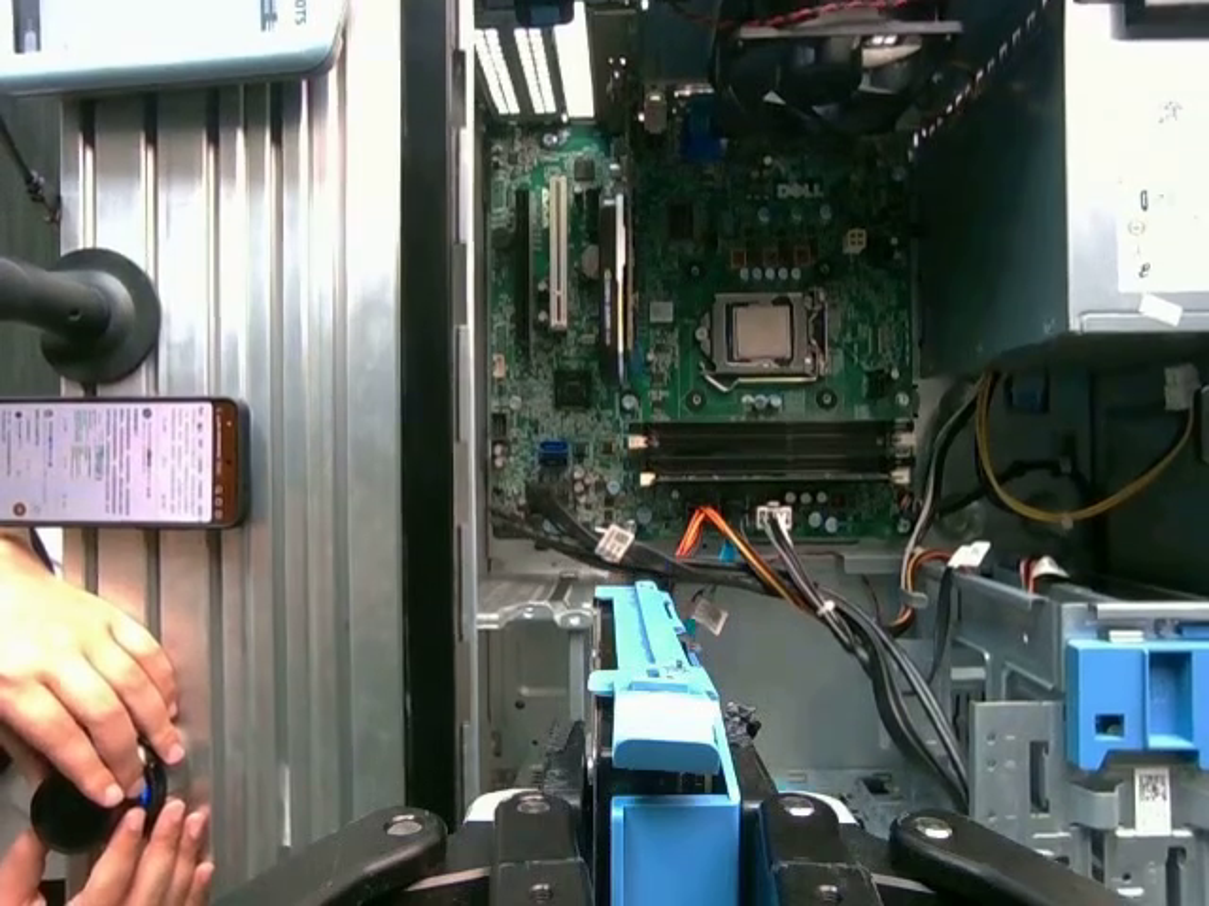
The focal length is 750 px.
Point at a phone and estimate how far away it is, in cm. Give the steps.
Pixel: (148, 463)
Opposite edges: (124, 399), (124, 525)
Apparent size = 525 − 399 = 126 px
Physical size ≈ 7.7 cm
Depth = focal length × physical size ÷ apparent size = 750 × 7.7 ÷ 126 = 45.8 cm
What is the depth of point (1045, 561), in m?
0.372
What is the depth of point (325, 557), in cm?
45.4
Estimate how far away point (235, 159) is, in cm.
45.9
